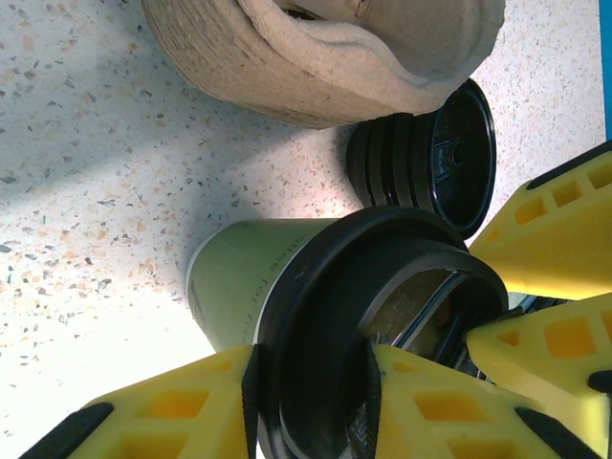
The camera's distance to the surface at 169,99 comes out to 169mm.
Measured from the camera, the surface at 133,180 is 165mm away.
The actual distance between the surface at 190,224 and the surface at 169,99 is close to 58mm.
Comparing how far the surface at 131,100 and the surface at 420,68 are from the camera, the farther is the surface at 131,100.
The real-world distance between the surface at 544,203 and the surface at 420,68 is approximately 62mm.
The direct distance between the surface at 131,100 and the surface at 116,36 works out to 26mm.
